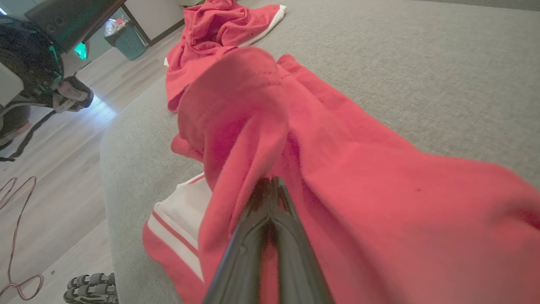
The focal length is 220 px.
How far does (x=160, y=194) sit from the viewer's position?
0.213 m

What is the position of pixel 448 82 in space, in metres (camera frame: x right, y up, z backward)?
(0.132, 0.051, -0.160)

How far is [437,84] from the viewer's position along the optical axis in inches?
6.37

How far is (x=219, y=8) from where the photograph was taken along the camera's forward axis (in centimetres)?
35.7

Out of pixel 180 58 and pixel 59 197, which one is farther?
pixel 59 197

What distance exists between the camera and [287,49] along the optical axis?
28.3 cm

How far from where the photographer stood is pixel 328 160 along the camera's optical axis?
0.379 ft

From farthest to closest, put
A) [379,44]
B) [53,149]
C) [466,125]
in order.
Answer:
1. [53,149]
2. [379,44]
3. [466,125]

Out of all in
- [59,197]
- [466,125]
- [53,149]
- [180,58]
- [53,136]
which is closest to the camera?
[466,125]

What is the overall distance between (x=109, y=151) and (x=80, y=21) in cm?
21.7

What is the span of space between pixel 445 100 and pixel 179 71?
318 millimetres

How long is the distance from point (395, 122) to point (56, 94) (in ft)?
0.955

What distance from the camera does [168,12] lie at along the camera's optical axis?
1.953 metres

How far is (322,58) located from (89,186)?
1.358 meters

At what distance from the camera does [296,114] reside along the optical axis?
13.6cm

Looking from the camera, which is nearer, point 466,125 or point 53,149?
point 466,125

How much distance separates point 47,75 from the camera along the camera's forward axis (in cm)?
18.1

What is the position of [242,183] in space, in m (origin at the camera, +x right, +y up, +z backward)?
(-0.012, -0.014, -0.093)

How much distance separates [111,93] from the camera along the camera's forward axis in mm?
1802

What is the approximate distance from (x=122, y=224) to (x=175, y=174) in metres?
0.082

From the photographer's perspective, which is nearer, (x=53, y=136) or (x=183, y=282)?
(x=183, y=282)

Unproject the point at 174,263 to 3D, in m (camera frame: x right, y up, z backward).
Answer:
(-0.068, -0.079, -0.146)

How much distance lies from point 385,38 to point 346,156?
0.587 feet
